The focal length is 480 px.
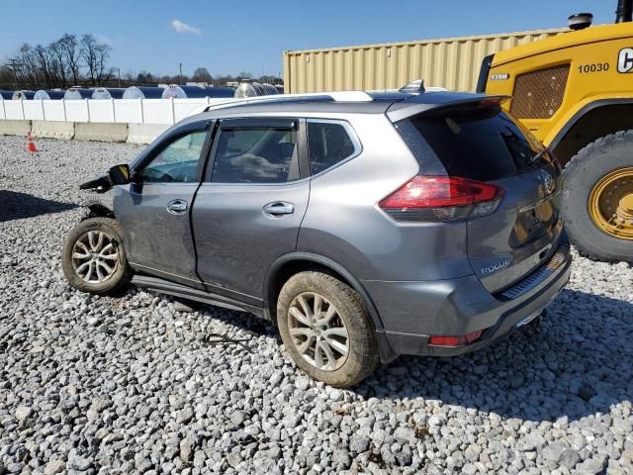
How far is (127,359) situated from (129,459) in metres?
1.08

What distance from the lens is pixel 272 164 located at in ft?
10.3

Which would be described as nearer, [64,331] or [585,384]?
[585,384]

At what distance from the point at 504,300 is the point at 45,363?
3.23 metres

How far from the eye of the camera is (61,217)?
7793 millimetres

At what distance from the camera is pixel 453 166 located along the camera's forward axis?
2.52 m

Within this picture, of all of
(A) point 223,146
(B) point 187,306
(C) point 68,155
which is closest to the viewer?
(A) point 223,146

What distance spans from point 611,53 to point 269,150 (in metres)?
3.63

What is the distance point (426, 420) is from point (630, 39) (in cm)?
407

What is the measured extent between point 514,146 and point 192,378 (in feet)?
8.57

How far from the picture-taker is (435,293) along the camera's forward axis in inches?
97.2

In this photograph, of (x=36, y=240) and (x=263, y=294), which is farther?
(x=36, y=240)

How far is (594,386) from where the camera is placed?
9.96 ft

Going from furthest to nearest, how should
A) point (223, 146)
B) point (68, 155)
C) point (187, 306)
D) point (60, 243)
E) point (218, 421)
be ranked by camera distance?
1. point (68, 155)
2. point (60, 243)
3. point (187, 306)
4. point (223, 146)
5. point (218, 421)

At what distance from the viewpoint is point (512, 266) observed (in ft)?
8.84

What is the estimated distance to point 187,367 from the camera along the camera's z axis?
3.41 metres

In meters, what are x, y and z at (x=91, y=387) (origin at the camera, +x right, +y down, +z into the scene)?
(-1.52, 1.01, 3.22)

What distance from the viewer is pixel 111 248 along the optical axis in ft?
14.6

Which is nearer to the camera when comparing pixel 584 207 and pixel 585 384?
pixel 585 384

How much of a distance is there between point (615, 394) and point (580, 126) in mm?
3146

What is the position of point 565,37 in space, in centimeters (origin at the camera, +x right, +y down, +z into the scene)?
(253, -204, 484)

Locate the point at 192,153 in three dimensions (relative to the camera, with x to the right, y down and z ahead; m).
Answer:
(-0.96, -0.65, 3.67)

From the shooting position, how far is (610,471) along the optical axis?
93.5 inches
